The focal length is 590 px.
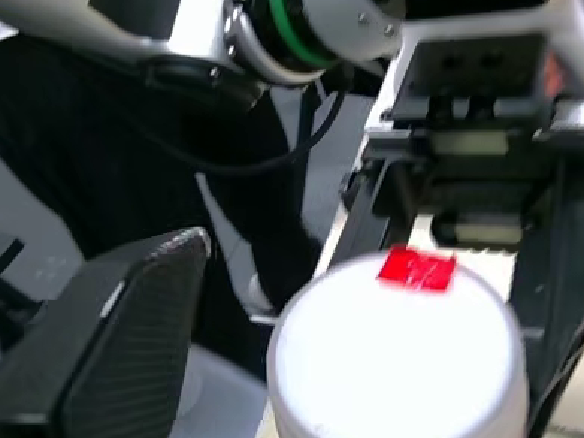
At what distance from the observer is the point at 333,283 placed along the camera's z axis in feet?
0.337

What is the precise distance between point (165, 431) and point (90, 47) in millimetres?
272

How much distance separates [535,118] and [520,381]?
0.234ft

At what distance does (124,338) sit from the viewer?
0.237ft

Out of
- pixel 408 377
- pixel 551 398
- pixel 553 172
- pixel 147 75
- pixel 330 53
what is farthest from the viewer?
pixel 147 75

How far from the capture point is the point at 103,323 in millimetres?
69

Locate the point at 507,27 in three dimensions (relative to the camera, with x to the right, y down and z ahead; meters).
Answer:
(0.053, -0.047, 0.138)

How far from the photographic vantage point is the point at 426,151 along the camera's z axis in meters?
0.154

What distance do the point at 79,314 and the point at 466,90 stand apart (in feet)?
0.365

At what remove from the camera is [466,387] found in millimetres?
82

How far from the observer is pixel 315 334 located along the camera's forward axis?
0.097 m

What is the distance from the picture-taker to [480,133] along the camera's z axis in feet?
0.464

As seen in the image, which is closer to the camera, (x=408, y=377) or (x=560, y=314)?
(x=408, y=377)

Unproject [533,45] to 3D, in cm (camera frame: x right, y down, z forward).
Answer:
(6.0, -4.3, 13.7)

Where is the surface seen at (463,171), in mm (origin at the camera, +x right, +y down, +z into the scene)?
(47, -13, 155)

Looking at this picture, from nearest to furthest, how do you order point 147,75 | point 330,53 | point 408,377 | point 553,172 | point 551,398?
point 408,377
point 551,398
point 553,172
point 330,53
point 147,75

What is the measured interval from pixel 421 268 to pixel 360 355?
1.9 cm

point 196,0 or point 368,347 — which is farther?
point 196,0

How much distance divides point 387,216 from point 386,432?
0.262 feet

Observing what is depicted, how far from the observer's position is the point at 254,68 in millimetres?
299

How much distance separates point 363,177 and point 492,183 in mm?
35

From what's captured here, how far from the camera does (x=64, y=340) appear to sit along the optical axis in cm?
6.7

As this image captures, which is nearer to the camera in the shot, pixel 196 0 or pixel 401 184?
pixel 401 184
